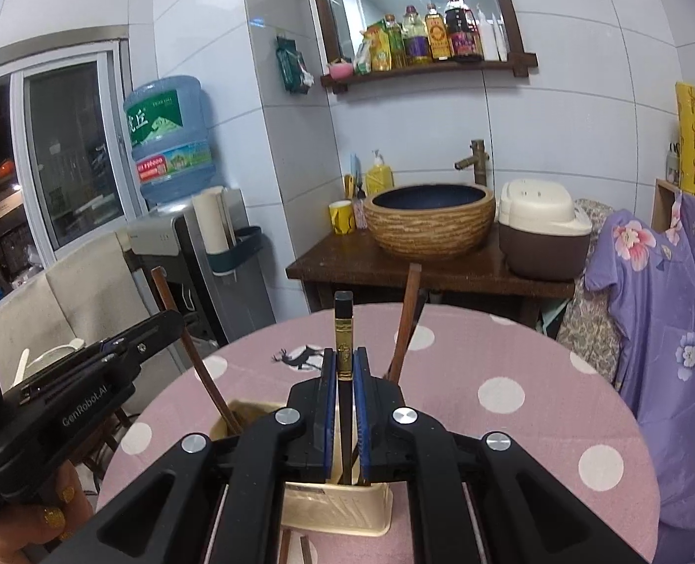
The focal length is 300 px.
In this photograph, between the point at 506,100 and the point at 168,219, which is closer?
the point at 168,219

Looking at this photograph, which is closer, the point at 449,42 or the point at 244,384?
the point at 244,384

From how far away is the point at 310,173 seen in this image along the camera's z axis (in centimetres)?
98.4

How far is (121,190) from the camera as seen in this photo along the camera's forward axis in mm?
821

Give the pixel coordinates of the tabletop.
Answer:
(516, 356)

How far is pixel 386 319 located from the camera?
583 mm

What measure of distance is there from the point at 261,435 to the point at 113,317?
1072 mm

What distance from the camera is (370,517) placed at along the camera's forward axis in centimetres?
20.0

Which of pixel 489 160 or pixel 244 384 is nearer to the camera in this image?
pixel 244 384

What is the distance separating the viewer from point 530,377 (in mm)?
377

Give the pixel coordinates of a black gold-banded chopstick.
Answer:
(344, 336)

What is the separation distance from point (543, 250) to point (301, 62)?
2.874ft

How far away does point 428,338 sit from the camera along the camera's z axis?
20.01 inches

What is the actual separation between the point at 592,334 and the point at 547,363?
32.7 cm

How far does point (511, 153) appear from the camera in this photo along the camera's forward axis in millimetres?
867

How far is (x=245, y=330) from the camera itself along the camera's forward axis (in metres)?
0.992

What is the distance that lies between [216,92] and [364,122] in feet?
1.797

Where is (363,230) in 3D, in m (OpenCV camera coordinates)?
(0.058, -0.183, 1.071)

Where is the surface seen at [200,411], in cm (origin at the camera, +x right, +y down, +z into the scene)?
(-23.9, 21.3, 42.2)
